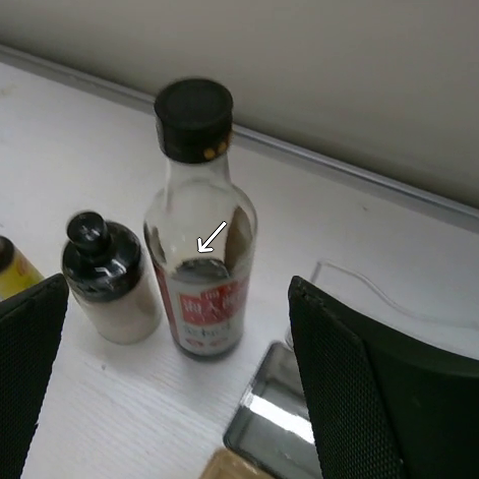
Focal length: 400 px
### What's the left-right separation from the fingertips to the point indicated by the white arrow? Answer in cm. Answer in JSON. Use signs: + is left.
{"left_cm": -1.0}

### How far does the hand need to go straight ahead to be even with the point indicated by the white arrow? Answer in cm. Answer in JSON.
{"result_cm": 4.7}

